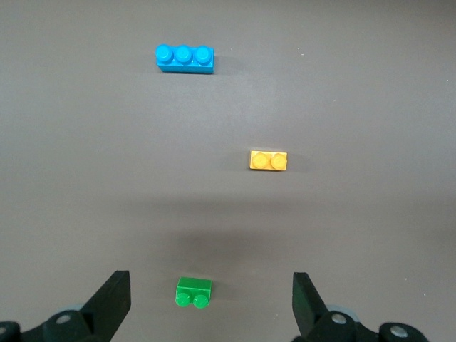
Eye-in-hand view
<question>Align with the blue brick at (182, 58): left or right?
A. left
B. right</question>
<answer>A</answer>
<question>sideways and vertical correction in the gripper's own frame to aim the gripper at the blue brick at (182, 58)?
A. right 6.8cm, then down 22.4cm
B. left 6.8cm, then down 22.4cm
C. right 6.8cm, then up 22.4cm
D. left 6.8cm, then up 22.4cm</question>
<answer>D</answer>
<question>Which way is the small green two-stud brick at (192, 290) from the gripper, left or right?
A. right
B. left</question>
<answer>B</answer>
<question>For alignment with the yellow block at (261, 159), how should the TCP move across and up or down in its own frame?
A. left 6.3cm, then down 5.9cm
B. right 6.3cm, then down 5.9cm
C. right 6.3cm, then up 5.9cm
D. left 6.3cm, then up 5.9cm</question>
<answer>C</answer>
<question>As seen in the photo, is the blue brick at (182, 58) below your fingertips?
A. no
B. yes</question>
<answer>A</answer>
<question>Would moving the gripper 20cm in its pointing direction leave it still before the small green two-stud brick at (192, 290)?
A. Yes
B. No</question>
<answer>A</answer>
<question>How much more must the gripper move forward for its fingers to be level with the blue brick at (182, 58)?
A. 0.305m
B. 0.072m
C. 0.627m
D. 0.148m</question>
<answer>A</answer>
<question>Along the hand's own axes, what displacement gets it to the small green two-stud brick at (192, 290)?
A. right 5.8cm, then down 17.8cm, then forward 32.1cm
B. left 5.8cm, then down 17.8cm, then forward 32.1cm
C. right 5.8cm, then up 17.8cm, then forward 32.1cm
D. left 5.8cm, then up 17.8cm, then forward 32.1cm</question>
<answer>B</answer>
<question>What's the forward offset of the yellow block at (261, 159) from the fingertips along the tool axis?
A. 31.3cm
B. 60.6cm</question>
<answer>A</answer>
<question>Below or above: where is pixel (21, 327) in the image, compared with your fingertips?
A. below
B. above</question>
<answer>A</answer>
